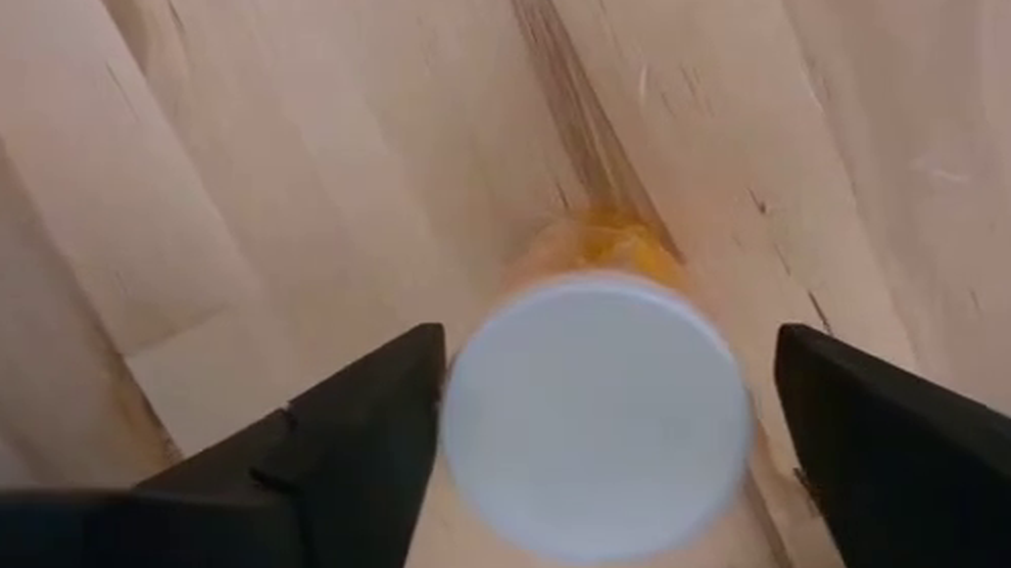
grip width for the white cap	42 millimeters
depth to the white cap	89 millimeters
